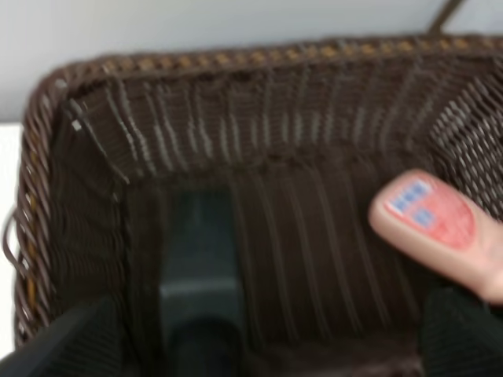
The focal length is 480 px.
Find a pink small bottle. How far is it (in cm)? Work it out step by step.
Pixel: (425, 217)
Edges: (429, 266), (469, 199)
Size in pixels = √((469 − 429)² + (266 − 199)²) = 78 px
True size ≈ 4.9 cm
Distance from the camera = focal length × true size ÷ size in pixels = 480 × 4.9 ÷ 78 = 30.2 cm
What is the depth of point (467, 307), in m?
0.105
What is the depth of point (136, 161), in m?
0.320
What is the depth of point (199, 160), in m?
0.329
